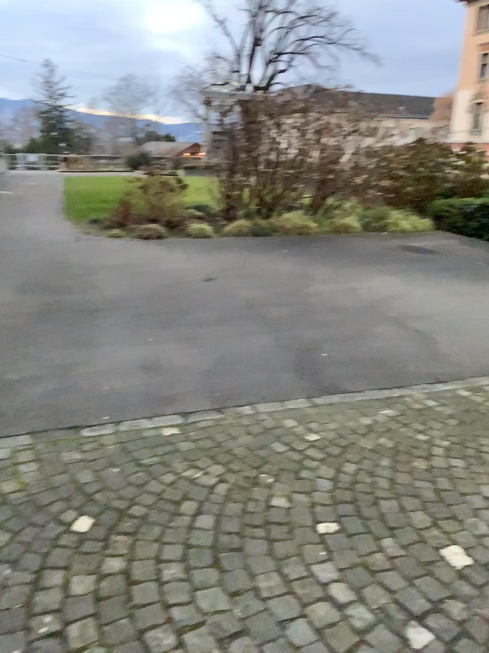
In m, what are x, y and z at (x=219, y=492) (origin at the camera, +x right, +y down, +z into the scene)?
(-0.11, 0.78, 2.46)

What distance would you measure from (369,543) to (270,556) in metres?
0.41

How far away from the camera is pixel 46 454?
8.92 feet

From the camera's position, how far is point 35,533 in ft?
7.13

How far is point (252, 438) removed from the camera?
2.93 m

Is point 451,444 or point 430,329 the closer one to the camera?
point 451,444

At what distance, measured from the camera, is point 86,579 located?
6.41ft

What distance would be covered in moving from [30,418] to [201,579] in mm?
1578

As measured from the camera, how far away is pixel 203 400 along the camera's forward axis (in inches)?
132

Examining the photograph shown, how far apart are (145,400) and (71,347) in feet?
3.80

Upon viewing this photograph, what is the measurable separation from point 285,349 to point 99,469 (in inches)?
79.2

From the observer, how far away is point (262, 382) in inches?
143

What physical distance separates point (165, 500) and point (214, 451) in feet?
1.48

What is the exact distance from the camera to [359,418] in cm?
319

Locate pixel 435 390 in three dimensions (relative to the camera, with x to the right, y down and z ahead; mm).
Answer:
(1278, 471, 3600)

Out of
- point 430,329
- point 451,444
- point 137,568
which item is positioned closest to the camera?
point 137,568

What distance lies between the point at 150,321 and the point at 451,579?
3401 millimetres

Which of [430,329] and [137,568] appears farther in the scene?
[430,329]

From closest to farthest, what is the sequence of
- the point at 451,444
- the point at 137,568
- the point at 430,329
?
the point at 137,568
the point at 451,444
the point at 430,329

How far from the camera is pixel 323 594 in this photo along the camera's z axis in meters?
1.92

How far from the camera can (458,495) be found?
250 centimetres

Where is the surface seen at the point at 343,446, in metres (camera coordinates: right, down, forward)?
(0.53, 0.68, 2.88)

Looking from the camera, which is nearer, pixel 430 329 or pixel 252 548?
pixel 252 548
